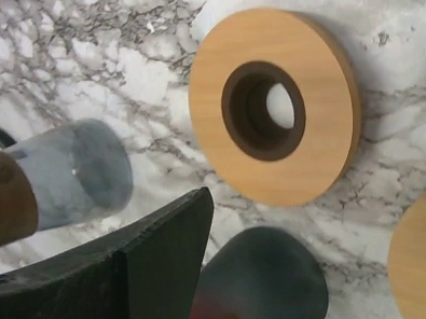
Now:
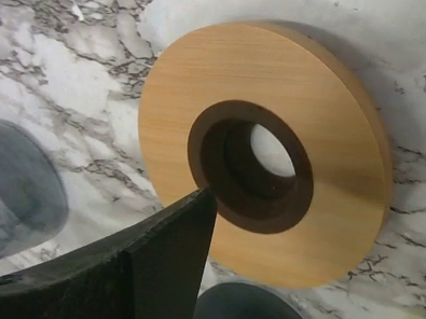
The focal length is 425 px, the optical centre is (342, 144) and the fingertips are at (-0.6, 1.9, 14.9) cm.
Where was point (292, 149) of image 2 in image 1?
[291, 91]
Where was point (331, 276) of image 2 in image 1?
[319, 189]
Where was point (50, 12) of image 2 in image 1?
[131, 30]
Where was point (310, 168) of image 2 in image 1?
[303, 105]
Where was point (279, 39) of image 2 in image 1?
[282, 16]
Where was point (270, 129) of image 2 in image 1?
[276, 80]
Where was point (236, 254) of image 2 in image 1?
[254, 183]
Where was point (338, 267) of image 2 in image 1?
[324, 180]
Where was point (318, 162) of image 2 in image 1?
[309, 98]
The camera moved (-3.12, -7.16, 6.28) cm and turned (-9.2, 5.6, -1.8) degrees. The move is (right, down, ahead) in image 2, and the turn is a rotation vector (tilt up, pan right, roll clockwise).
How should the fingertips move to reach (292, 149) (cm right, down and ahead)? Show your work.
Same point in image 1: (291, 91)
Lens distortion: small
Without the rotation = (291, 91) rotated by (9.2, -5.6, 1.8) degrees = (249, 16)
Parallax in y = 16 - 149 = -133 px
Pixels from centre = 16 - 144 = -128 px
Depth = (focal length × move down - pixels from centre × move ahead) / parallax = (425 × (-7.16) - (-128) × 6.28) / (-133) = (-3043 - (-803.84)) / (-133) = -2239.16 / (-133) = 16.8 cm
Right of the camera = (x - centre x) × depth / focal length = (292 - 342) × 16.8 / 425 = -2.0 cm
Down from the camera = (y - centre y) × depth / focal length = (149 - 144) × 16.8 / 425 = 0.2 cm
Offset = (right, down, depth) - fingertips = (-2.0, 0.2, 16.8) - (-0.6, 1.9, 14.9) = (-1.4, -1.7, 1.9) cm
Between the fingers? no
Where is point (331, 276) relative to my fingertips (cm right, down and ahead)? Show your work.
Same point in image 1: (319, 189)
Lens distortion: small
Without the rotation = (319, 189) rotated by (9.2, -5.6, 1.8) degrees = (277, 119)
Parallax in y = 119 - 276 = -157 px
Pixels from centre = 119 - 144 = -25 px
Depth = (focal length × move down - pixels from centre × move ahead) / parallax = (425 × (-7.16) - (-25) × 6.28) / (-157) = (-3043 - (-157)) / (-157) = -2886 / (-157) = 18.4 cm
Right of the camera = (x - centre x) × depth / focal length = (331 - 342) × 18.4 / 425 = -0.5 cm
Down from the camera = (y - centre y) × depth / focal length = (276 - 144) × 18.4 / 425 = 5.7 cm
Offset = (right, down, depth) - fingertips = (-0.5, 5.7, 18.4) - (-0.6, 1.9, 14.9) = (0.1, 3.8, 3.5) cm
Between the fingers? no
